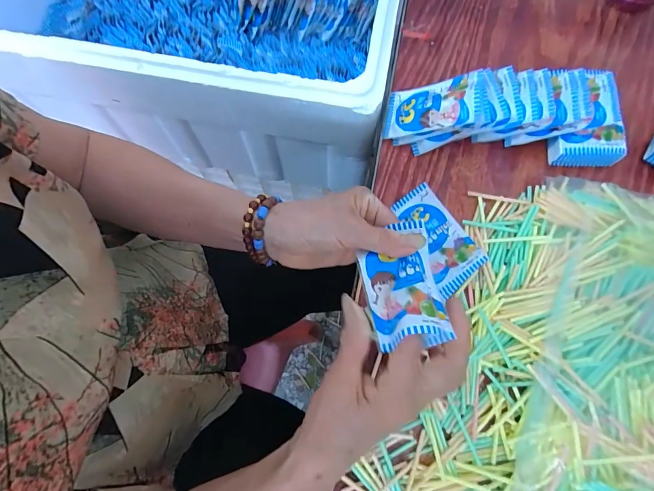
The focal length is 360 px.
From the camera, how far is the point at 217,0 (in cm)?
60.9

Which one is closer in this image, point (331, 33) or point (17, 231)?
point (17, 231)

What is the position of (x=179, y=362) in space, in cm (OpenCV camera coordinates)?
(-14.5, 11.5, 35.7)

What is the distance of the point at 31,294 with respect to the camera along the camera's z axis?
0.704ft

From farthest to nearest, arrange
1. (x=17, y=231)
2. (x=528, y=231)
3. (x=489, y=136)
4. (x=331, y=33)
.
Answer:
(x=331, y=33) > (x=489, y=136) > (x=528, y=231) > (x=17, y=231)

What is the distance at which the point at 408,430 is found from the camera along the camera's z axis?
1.095 ft

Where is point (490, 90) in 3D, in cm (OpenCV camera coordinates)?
(17.3, -16.4, 38.2)

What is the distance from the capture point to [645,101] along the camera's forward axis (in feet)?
1.385

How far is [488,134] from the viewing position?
1.332 feet

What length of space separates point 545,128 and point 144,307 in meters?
0.452

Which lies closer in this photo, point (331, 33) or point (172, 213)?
point (172, 213)

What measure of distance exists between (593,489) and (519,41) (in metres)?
0.472

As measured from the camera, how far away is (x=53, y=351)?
0.221m

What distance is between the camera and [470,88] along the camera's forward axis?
378 millimetres

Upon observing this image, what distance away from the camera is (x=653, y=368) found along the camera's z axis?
303 millimetres

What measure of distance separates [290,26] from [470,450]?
0.622m

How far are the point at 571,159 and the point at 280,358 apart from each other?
0.494 metres

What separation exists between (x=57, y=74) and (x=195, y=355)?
39.2 centimetres

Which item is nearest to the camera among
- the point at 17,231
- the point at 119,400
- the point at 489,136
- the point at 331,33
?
the point at 17,231

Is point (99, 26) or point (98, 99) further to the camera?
point (99, 26)

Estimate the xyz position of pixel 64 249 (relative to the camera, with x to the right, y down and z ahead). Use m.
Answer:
(-0.170, 0.003, 0.236)

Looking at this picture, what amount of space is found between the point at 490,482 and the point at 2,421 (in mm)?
357

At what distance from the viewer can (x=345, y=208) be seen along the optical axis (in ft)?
0.957
